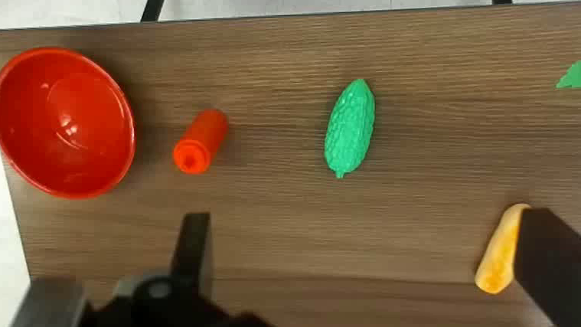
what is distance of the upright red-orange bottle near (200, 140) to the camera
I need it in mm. The upright red-orange bottle near (200, 140) sits about 516 mm away.
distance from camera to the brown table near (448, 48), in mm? 533 mm from the camera.
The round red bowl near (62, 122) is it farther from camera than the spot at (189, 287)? Yes.
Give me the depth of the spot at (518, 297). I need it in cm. Roughly 61.1 cm from the viewpoint.
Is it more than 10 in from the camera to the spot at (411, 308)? Yes.
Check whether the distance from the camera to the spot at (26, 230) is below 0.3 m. No.
